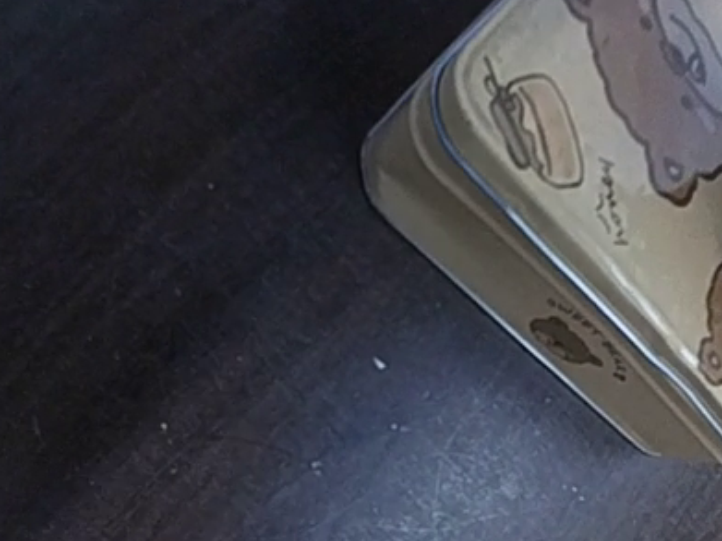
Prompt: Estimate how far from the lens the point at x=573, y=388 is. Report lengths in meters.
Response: Maybe 0.222 meters.

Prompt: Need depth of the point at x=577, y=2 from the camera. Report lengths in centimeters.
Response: Maybe 16.3 centimeters.

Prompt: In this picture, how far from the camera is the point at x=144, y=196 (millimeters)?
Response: About 183 millimeters.

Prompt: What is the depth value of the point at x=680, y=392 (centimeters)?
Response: Maybe 16.9 centimeters.

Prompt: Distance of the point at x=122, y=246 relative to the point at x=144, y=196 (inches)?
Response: It comes to 0.7 inches.

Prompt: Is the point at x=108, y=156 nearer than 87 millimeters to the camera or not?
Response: no

